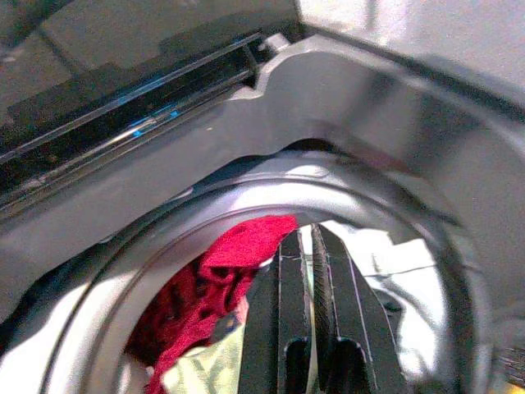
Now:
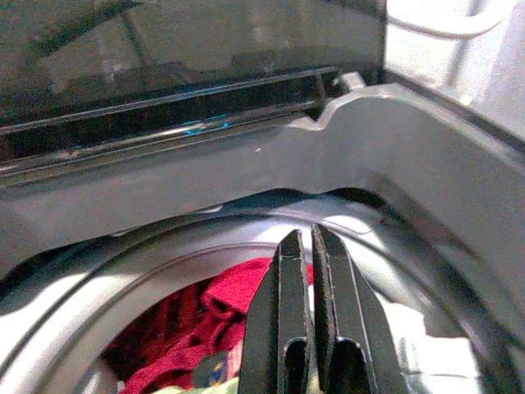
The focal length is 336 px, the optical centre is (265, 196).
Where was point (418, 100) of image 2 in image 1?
[340, 48]
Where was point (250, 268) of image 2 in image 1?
[236, 232]
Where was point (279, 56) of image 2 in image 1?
[204, 35]
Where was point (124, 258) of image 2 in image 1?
[118, 259]
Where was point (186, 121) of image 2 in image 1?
[137, 121]
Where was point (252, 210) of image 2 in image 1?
[220, 183]
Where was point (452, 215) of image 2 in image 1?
[389, 143]
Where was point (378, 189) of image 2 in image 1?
[325, 134]
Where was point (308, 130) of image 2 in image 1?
[250, 99]
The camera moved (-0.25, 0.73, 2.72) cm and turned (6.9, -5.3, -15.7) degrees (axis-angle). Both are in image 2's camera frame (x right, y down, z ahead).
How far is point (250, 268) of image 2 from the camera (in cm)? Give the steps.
In image 1: (236, 232)
Lens distortion: small
Corrected for the turn = (236, 232) rotated by (-6.9, 5.3, 15.7) degrees = (252, 268)
Disparity in x = 252 − 250 = 2 px, too small to triangulate
Depth ≈ 36.8 cm
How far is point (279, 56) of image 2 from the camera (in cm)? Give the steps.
In image 1: (204, 35)
Lens distortion: small
Corrected for the turn = (204, 35) rotated by (-6.9, 5.3, 15.7) degrees = (275, 77)
Disparity in y = 77 − 56 = 21 px
Pixels from centre = 77 − 196 = -119 px
Depth = (focal length × move down − pixels from centre × move ahead) / disparity = (336 × 0.73 − (-119) × 2.72) / 21 = (245.28 − (-323.68)) / 21 = 568.96 / 21 = 27.1 cm
